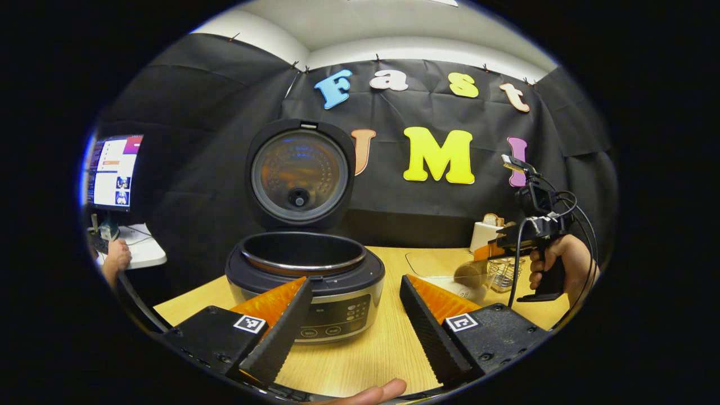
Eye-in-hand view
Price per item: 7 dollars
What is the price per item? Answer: 7 dollars
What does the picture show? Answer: A fisheye view past two gripper jaws shows an open rice cooker on a table, with a hand holding another device at the right and colourful letters on a black backdrop.
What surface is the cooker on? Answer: It is on a light wooden table.
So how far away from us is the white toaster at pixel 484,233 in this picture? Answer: Approx. 543 millimetres
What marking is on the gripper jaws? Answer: Each one has a square black-and-white marker tag.
